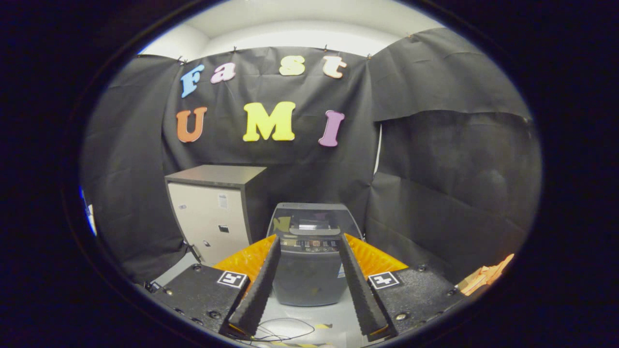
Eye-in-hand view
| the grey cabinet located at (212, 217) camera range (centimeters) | 43.2 |
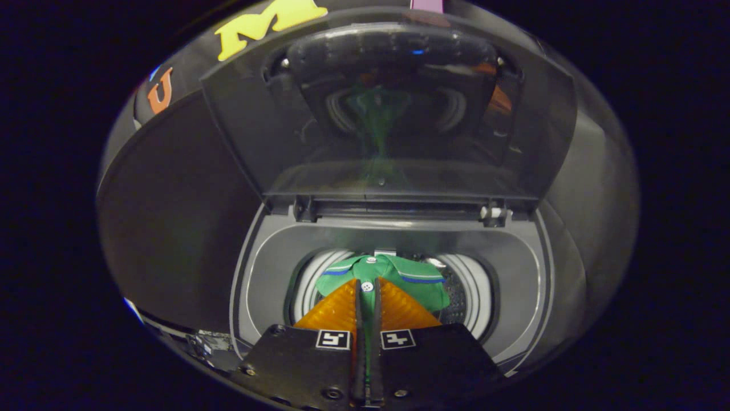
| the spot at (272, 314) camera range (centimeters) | 16.2 |
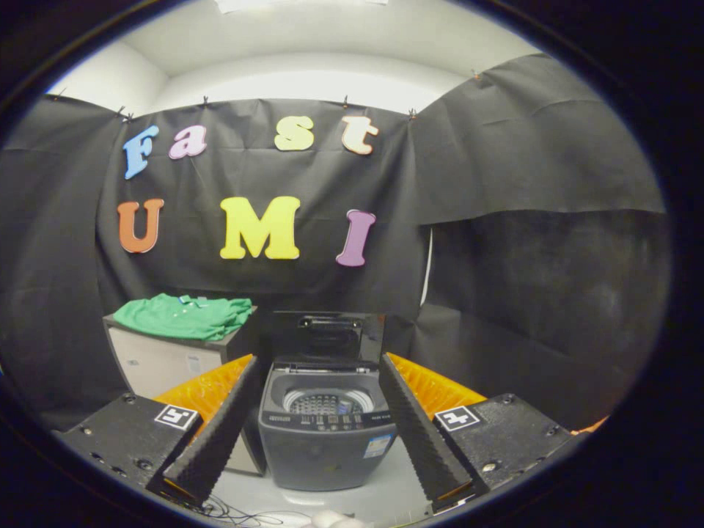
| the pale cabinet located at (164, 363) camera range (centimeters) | 36.0 |
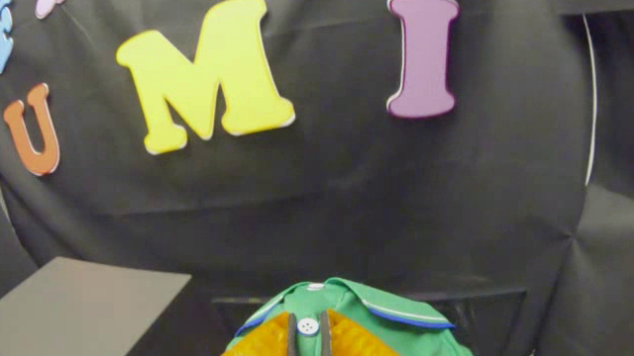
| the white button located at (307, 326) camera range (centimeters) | 12.6 |
